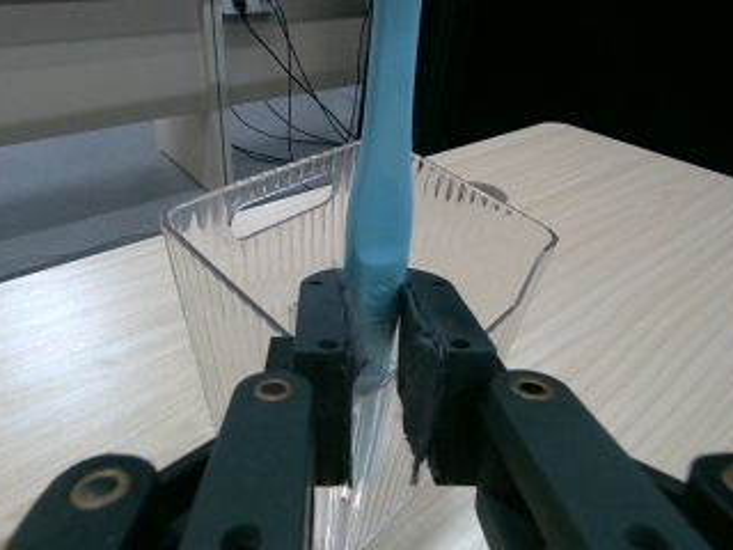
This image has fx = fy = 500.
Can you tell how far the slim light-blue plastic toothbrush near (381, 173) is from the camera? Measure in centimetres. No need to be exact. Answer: Relative to the camera, the slim light-blue plastic toothbrush near (381, 173) sits at a depth of 9cm.
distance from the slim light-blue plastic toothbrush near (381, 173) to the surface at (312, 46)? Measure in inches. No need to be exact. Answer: The distance separating the slim light-blue plastic toothbrush near (381, 173) and the surface at (312, 46) is roughly 61in.
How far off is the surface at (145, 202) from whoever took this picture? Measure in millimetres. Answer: The surface at (145, 202) lies at roughly 1618mm from the camera.
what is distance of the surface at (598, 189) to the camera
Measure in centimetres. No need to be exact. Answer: Seen from the camera, the surface at (598, 189) lies at a depth of 46cm.
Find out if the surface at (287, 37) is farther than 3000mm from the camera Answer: No
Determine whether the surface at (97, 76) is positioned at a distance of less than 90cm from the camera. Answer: No
